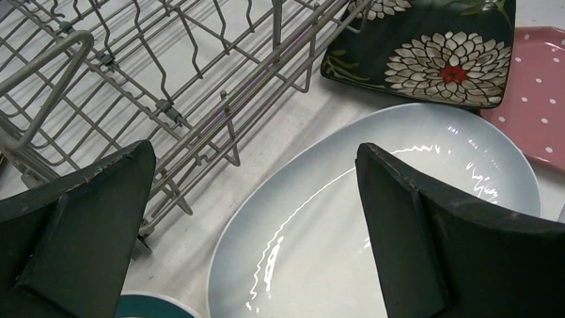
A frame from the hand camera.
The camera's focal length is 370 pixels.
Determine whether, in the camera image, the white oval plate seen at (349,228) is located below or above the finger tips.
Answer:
below
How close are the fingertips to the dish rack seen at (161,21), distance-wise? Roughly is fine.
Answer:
16 inches
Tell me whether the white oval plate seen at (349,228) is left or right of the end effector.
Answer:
right
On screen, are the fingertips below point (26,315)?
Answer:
no
